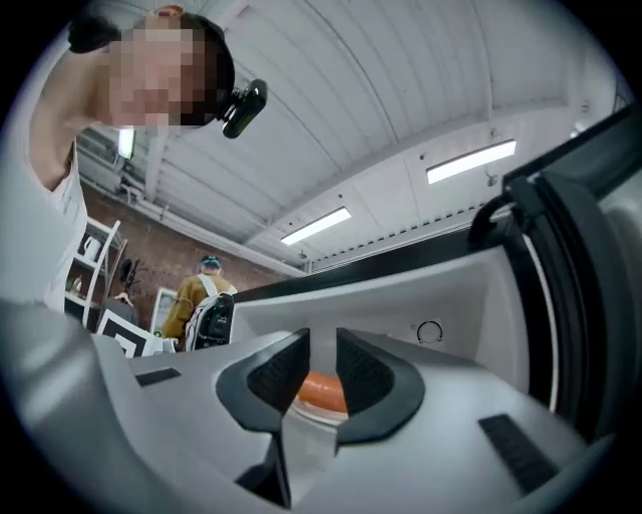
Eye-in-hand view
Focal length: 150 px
- The spot at pixel <360, 165> — depth?
- roughly 1.52 metres
- Camera-to-spot at pixel <344, 134> range?
- roughly 1.28 metres
- In this image, is the spot at pixel <268, 207> over 1 metre away from the camera? Reply YES or NO.
- YES
- What's the straight distance from the spot at pixel <268, 207> over to the spot at pixel <344, 134>?
- roughly 1.49 metres
- How far off is the spot at pixel <196, 263> from whoever took this picture?
- roughly 2.19 metres
- Find the distance between the spot at pixel <267, 123> and the camera.
- roughly 1.16 metres
- How far into the scene is the spot at pixel <355, 159>, counting from the camera?
- roughly 1.54 metres
